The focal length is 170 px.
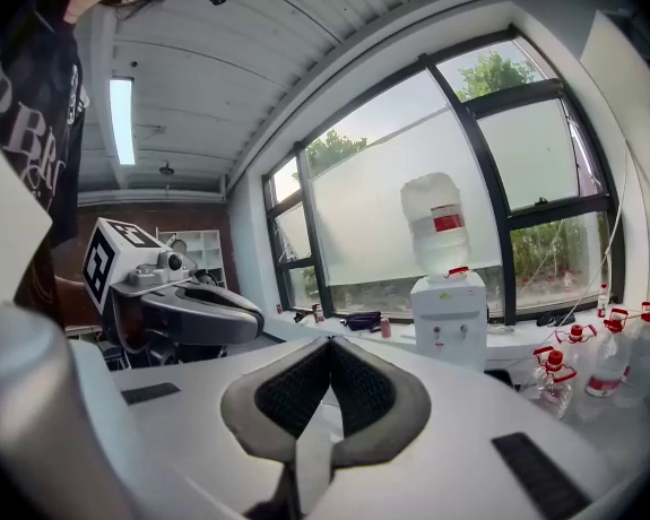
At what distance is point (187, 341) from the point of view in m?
0.104

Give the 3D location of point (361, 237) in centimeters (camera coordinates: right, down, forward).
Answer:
(34.7, -21.1, 160.5)

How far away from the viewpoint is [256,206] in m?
2.507

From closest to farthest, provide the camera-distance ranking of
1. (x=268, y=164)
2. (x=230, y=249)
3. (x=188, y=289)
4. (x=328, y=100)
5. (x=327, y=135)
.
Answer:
(x=188, y=289) → (x=328, y=100) → (x=327, y=135) → (x=268, y=164) → (x=230, y=249)

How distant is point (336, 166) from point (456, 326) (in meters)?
1.742

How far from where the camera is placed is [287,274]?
8.555ft

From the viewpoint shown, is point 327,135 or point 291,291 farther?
point 291,291

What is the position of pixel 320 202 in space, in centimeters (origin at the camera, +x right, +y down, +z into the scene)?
(-5.4, -66.0, 191.1)

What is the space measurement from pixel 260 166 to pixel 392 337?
2787 mm

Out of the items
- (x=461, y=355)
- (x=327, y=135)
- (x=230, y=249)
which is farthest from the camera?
(x=230, y=249)

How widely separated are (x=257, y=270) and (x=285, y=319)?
84.9 cm

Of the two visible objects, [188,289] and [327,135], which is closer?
[188,289]

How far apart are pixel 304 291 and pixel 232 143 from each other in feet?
7.884

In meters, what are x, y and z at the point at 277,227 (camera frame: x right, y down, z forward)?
(-0.744, -0.502, 2.600)

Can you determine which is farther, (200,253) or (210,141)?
(200,253)

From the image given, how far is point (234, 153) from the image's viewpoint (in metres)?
2.253

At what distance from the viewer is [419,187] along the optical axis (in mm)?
658

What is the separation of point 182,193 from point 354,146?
2.808 metres

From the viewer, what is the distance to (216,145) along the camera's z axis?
1.945m

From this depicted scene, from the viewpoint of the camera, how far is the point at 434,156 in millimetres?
1048

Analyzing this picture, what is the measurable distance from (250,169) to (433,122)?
247.7 cm

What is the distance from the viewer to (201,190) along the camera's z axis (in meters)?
2.702

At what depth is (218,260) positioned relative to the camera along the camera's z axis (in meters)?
2.802
